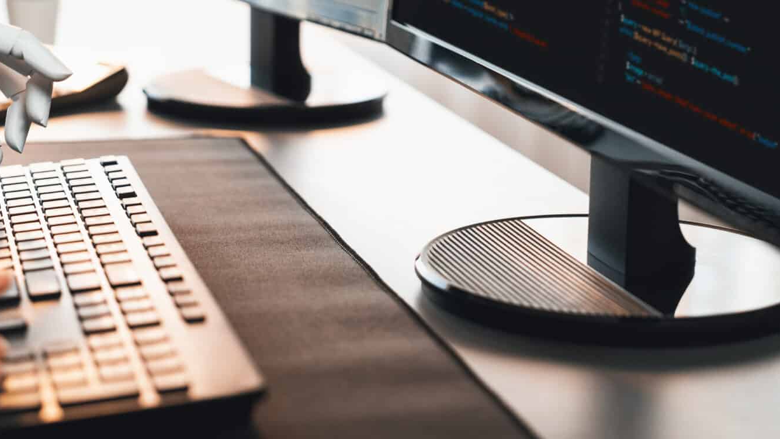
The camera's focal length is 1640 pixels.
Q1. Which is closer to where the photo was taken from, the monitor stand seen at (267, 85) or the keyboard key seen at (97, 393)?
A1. The keyboard key

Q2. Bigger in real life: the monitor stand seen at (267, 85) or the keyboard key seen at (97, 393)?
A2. The monitor stand

